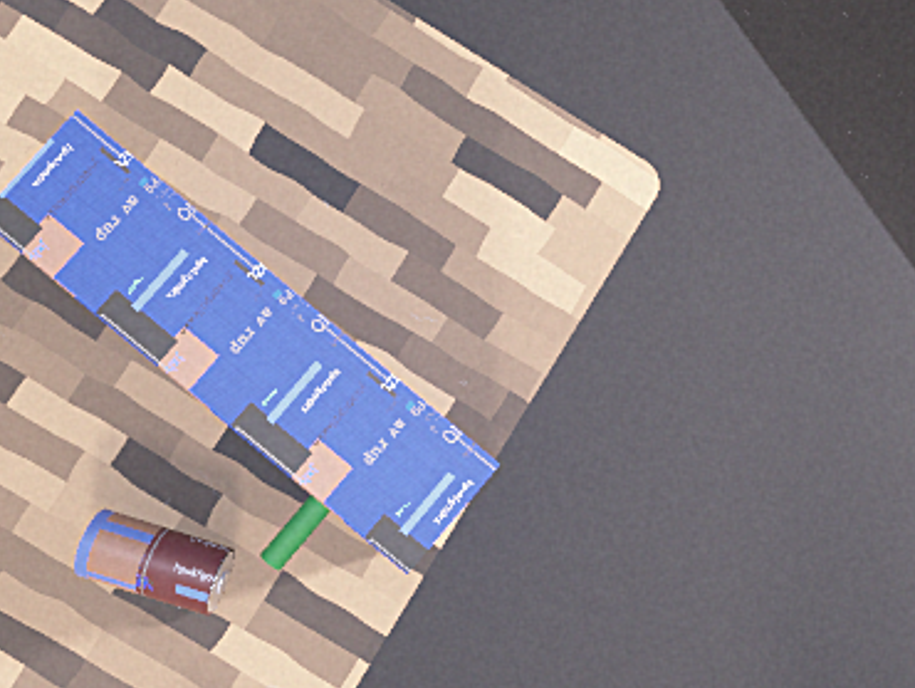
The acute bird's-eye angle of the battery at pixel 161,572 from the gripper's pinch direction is 18°.
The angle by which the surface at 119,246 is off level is 0°.
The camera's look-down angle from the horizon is 84°.
